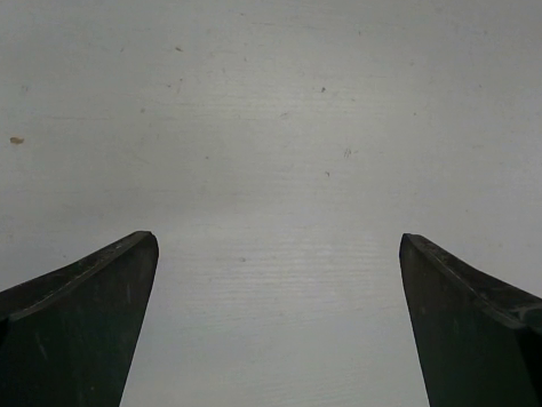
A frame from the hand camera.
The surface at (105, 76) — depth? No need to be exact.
around 265 mm
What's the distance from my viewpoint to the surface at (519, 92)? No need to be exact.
around 325 mm
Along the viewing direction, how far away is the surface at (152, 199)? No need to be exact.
around 277 mm
